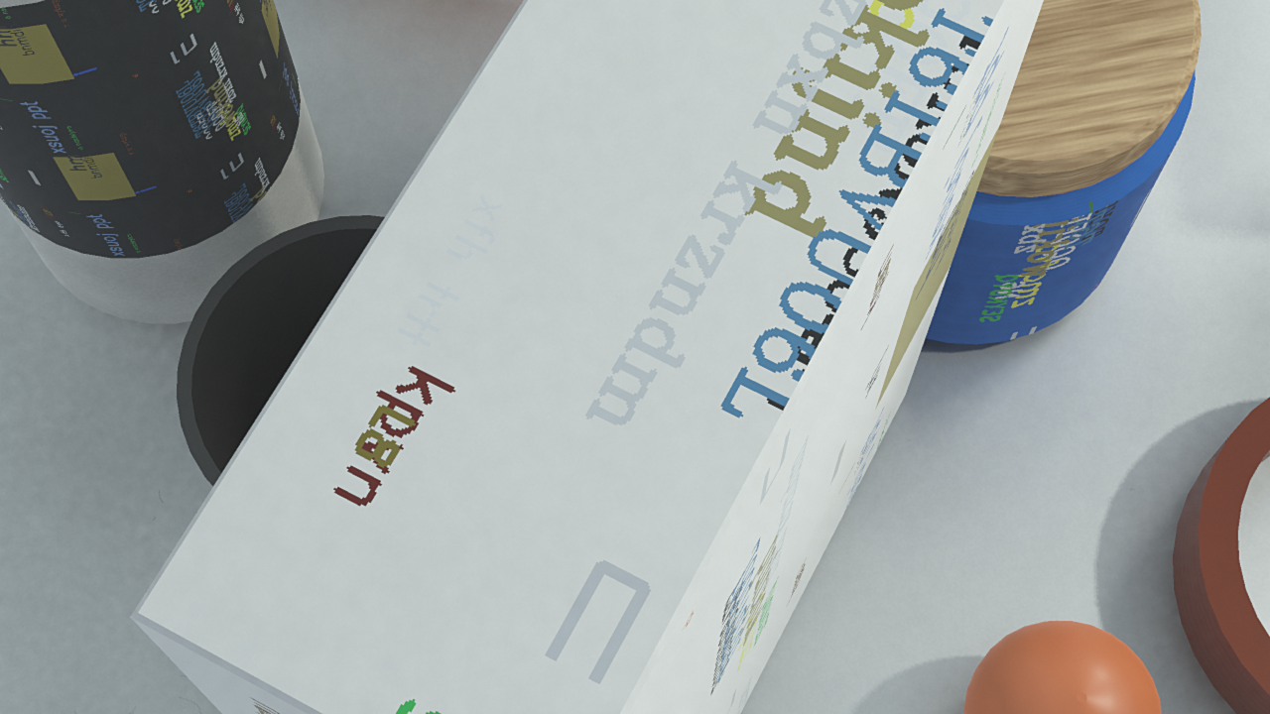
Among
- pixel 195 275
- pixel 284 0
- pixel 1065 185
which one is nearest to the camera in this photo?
pixel 1065 185

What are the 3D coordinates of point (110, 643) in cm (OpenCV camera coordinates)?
(-12.3, 6.7, 47.7)

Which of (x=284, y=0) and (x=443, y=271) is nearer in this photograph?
(x=443, y=271)

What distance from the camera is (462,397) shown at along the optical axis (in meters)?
0.254

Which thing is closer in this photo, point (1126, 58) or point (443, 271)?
point (443, 271)

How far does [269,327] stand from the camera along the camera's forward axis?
434 millimetres

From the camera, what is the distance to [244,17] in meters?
0.423

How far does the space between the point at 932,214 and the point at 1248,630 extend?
0.182 m

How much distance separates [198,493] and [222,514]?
0.249 m

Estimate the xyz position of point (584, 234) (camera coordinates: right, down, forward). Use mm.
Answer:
(-6, -16, 262)

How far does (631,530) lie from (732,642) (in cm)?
10.1

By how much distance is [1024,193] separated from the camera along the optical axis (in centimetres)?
42.7

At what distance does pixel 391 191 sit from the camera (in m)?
0.520

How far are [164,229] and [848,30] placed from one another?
23.0 cm

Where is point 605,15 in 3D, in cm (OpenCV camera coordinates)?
(-0.4, -4.6, 27.4)

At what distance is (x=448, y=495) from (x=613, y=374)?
26 mm

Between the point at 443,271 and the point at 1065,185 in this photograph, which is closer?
the point at 443,271

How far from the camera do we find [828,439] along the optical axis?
335 mm

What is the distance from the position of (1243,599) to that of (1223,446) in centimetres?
3.6

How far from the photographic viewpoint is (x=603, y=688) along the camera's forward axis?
9.46 inches

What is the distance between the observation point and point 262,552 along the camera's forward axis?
247 millimetres

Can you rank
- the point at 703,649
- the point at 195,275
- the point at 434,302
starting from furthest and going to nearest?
the point at 195,275 → the point at 703,649 → the point at 434,302

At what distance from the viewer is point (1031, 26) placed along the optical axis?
0.329 metres
